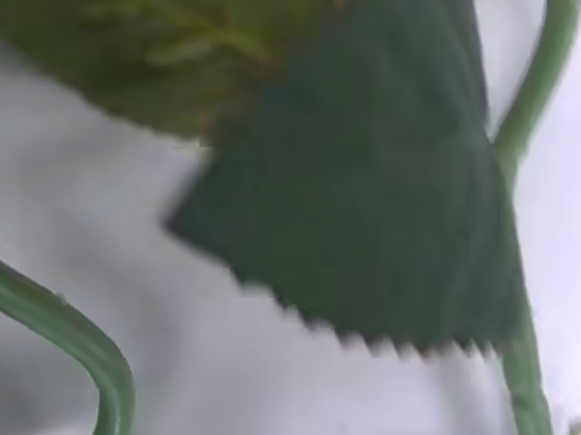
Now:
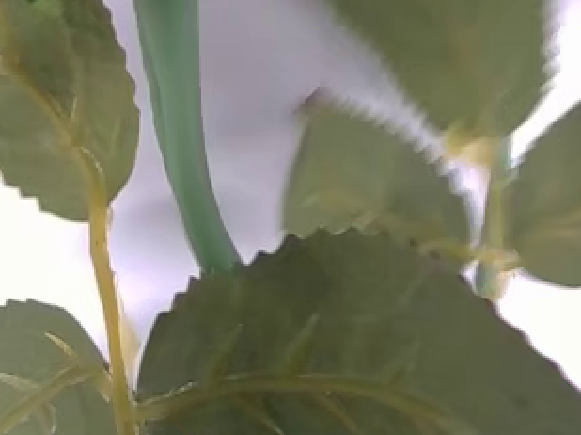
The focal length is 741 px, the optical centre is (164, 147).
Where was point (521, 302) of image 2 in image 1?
out of view
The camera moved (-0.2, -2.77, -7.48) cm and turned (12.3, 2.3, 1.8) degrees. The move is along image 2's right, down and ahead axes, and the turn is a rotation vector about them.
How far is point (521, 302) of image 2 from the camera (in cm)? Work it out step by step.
In image 1: out of view, so can't triangulate
Estimated depth ~ 19.5 cm
